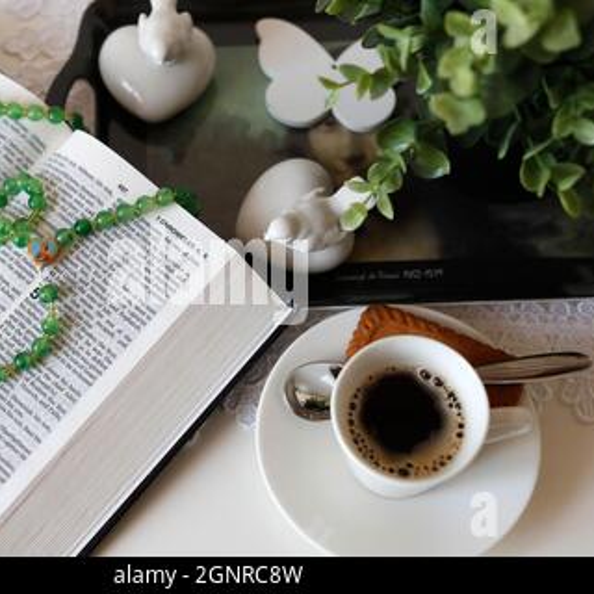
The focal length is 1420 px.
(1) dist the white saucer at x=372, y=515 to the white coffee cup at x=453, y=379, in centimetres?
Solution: 7.7
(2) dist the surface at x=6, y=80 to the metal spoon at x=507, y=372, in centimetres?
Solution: 29.3
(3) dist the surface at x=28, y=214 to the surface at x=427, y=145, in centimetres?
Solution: 20.9
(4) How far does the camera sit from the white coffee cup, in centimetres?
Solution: 64.8
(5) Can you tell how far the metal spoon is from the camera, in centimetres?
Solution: 67.0
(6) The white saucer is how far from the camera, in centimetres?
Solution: 66.9
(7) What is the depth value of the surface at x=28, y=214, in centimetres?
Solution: 71.4
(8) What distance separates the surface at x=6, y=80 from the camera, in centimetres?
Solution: 73.4
